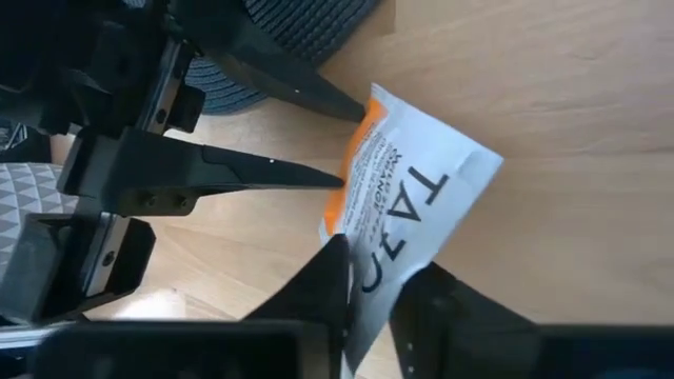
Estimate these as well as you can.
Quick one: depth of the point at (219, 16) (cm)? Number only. 13.1
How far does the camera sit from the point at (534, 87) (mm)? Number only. 98
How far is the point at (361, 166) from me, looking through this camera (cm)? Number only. 12.7
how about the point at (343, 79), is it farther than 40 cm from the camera nope
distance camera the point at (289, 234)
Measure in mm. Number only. 176
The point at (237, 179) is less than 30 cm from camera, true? yep
